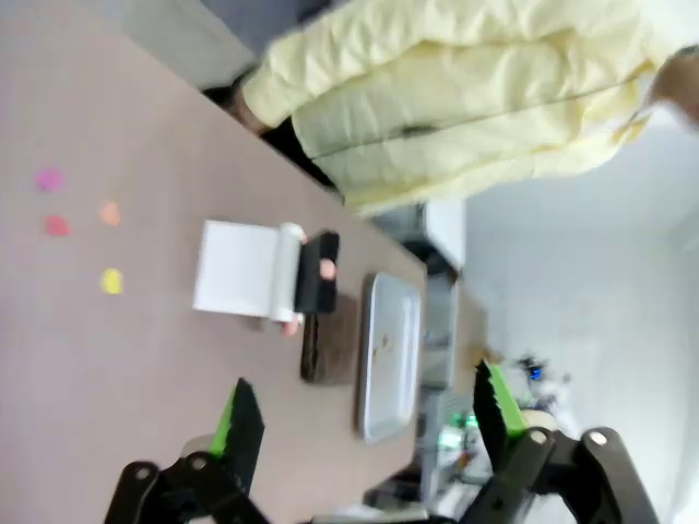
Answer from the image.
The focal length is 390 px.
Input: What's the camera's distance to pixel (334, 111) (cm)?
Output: approximately 61 cm
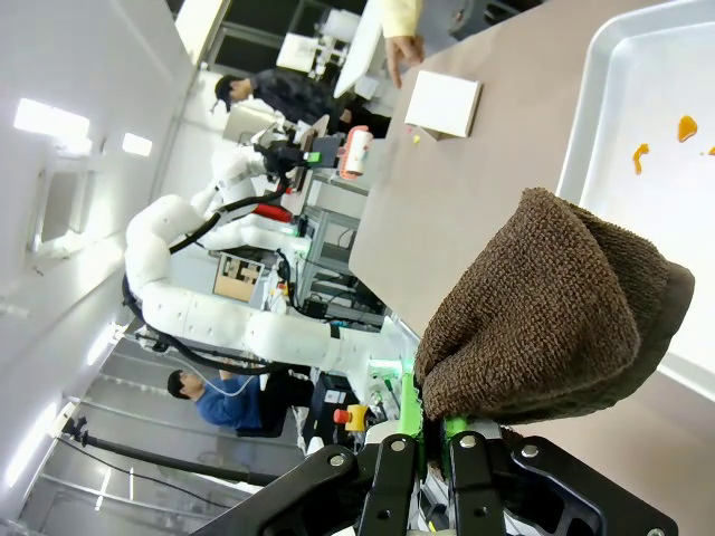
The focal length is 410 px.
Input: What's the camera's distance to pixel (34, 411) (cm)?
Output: approximately 238 cm
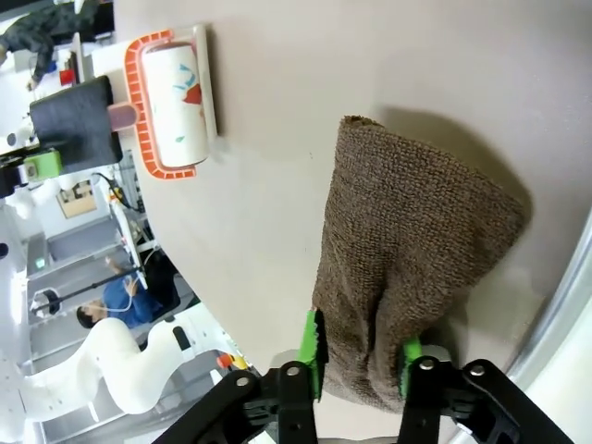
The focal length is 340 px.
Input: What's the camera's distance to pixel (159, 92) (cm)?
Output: approximately 24 cm
